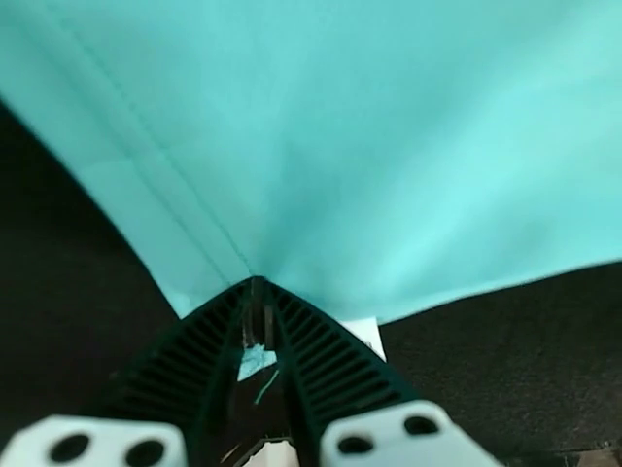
what is distance of the teal shirt seen at (x=390, y=145) to the camera
Round it. 12 centimeters
Please verify whether the lens is less than 10 centimeters from the surface at (x=160, y=435). Answer yes or no. yes
Need to know the nearer one: the surface at (x=322, y=143) or the surface at (x=136, y=304). the surface at (x=322, y=143)
How far away does the surface at (x=47, y=298) sit from the point where this was shot? Round it. 14 centimeters
How far off is the surface at (x=262, y=208) from whoever took this picture? Round it. 13 centimeters
What's the camera's distance to the surface at (x=190, y=165)? Round it. 13 centimeters
Does the gap between the lens and the surface at (x=30, y=257) exceed 7 centimeters? Answer yes or no. yes
